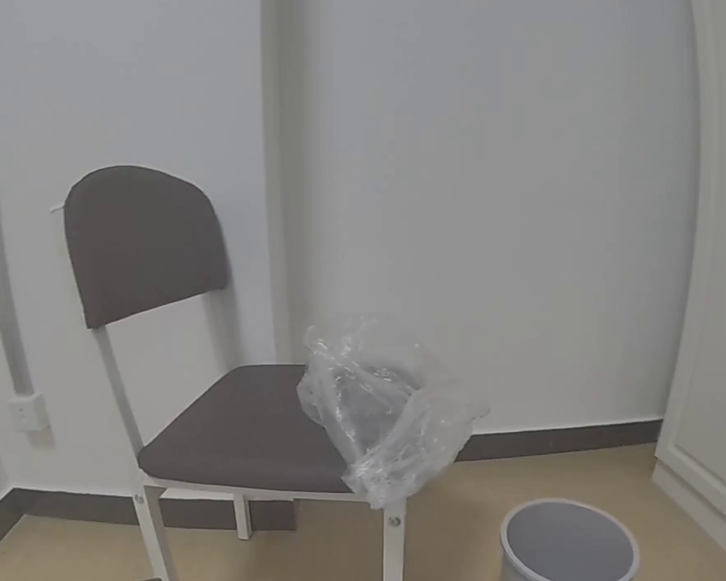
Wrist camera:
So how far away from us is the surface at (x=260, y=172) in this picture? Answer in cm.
Looks like 79.8 cm.
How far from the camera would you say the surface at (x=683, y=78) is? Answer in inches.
The surface at (x=683, y=78) sits about 42.5 in away.
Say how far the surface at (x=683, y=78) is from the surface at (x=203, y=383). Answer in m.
Approximately 1.583 m.
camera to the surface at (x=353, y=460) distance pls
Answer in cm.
Roughly 41.0 cm.
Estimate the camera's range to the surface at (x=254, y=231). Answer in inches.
I'd say 32.0 in.
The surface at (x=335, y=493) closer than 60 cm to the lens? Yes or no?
Yes
